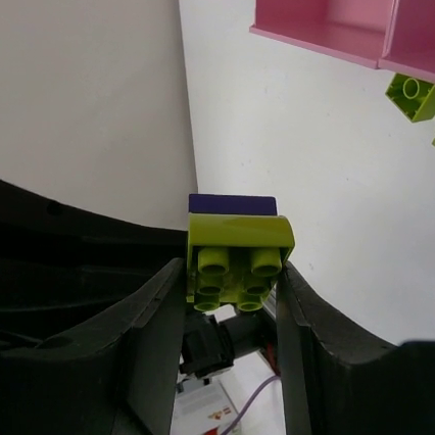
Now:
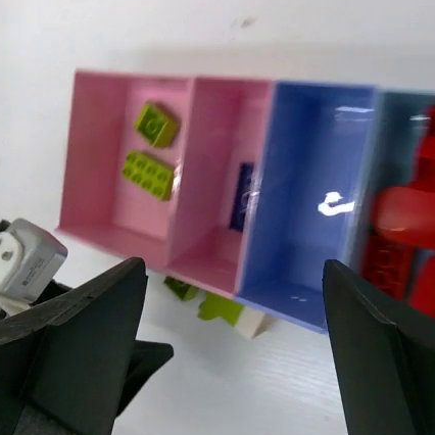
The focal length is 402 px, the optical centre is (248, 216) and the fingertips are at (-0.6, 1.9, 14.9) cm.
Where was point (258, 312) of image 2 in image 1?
out of view
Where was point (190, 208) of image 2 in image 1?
out of view
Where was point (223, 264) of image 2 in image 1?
out of view
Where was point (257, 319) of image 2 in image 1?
out of view
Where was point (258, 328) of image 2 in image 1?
out of view
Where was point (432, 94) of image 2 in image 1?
out of view
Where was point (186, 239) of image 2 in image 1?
[422, 11]
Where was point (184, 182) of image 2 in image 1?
out of view
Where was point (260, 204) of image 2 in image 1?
out of view
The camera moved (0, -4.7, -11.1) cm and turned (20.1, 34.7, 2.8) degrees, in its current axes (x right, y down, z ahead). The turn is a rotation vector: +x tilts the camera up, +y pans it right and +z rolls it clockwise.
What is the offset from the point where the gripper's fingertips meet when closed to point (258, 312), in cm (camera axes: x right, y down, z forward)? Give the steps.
In image 1: out of view, so can't triangulate
Estimated depth ~ 34.5 cm
Right of the camera = (x - centre x) * depth / focal length = (258 - 248) * 34.5 / 402 = 0.9 cm
Down from the camera = (y - centre y) * depth / focal length = (312 - 216) * 34.5 / 402 = 8.2 cm
From the fingertips = (right, down, depth) - fingertips = (0.9, 8.2, 34.5) - (-0.6, 1.9, 14.9) = (1.5, 6.3, 19.6) cm
Would the fingertips close on that exact spot? no
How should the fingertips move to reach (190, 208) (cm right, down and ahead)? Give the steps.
In image 1: out of view, so can't triangulate
Estimated depth ~ 35.4 cm
Right of the camera = (x - centre x) * depth / focal length = (190 - 248) * 35.4 / 402 = -5.1 cm
Down from the camera = (y - centre y) * depth / focal length = (208 - 216) * 35.4 / 402 = -0.7 cm
From the fingertips = (right, down, depth) - fingertips = (-5.1, -0.7, 35.4) - (-0.6, 1.9, 14.9) = (-4.5, -2.6, 20.5) cm
Would the fingertips close on that exact spot? no
